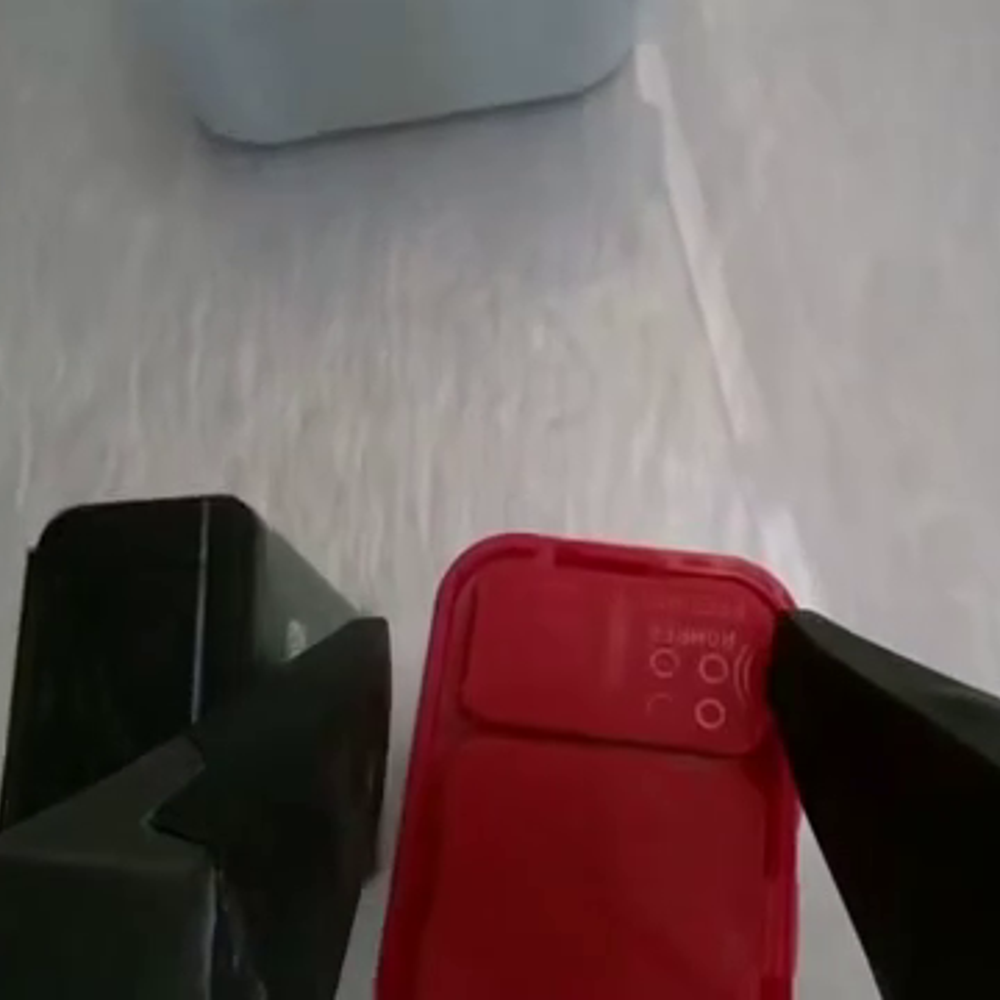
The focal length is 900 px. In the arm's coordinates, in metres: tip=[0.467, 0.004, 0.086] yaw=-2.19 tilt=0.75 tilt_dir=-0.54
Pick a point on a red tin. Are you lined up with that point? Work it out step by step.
Red tin: pixel (598, 779)
Going straight down, the gripper lands at: (594, 663)
Offset right in the image ≈ 0.000 m
Offset up in the image ≈ -0.014 m
Image right, in the arm's axes = (cos(yaw), sin(yaw)) = (cos(-2.19), sin(-2.19)) = (-0.580, -0.814)
Image up, in the arm's axes = (-sin(yaw), cos(yaw)) = (0.814, -0.580)
Move = offset right · image right + offset up · image up = 0.000 · (-0.580, -0.814) + (-0.014) · (0.814, -0.580) = (-0.011, 0.008) m
Goal = tip + move = (0.467, 0.004) + (-0.011, 0.008) = (0.456, 0.012) m
Length of the move = √((-0.011)² + 0.008²) = 0.014 m
Lined up (within 0.02 m)? 0.014 < 0.02, so yes
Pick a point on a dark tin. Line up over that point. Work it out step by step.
Dark tin: pixel (148, 654)
Going straight down, the gripper lands at: (594, 663)
Offset right in the image ≈ -0.056 m
Offset up in the image ≈ 0.002 m
Image right, in the arm's axes = (cos(yaw), sin(yaw)) = (cos(-2.19), sin(-2.19)) = (-0.580, -0.814)
Image up, in the arm's axes = (-sin(yaw), cos(yaw)) = (0.814, -0.580)
Move = offset right · image right + offset up · image up = -0.056 · (-0.580, -0.814) + 0.002 · (0.814, -0.580) = (0.034, 0.044) m
Goal = tip + move = (0.467, 0.004) + (0.034, 0.044) = (0.501, 0.048) m
Length of the move = √(0.034² + 0.044²) = 0.056 m
Lined up before the move (within 0.02 m)? 0.056 ≥ 0.02, so no
